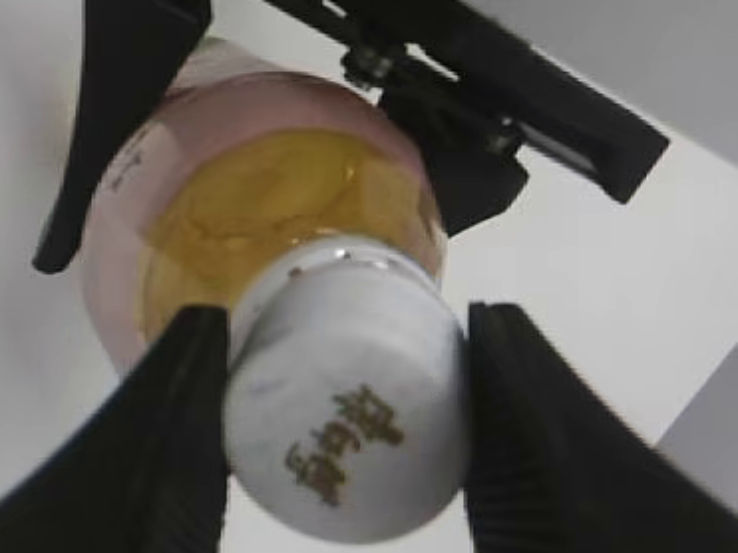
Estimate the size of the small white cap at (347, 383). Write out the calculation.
True size ≈ 3.4 cm
Edge pixels: (347, 237), (347, 542)
Size in the image = 542 − 237 = 305 px
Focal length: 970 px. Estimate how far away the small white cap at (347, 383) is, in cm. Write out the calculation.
Depth = focal length × true size ÷ size in the image = 970 × 3.4 ÷ 305 = 10.8 cm
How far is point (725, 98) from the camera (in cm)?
12.1
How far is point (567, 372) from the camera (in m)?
0.100
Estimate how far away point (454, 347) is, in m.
0.107
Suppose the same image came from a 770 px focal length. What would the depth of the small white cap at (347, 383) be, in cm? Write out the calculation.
Depth = focal length × true size ÷ size in the image = 770 × 3.4 ÷ 305 = 8.6 cm
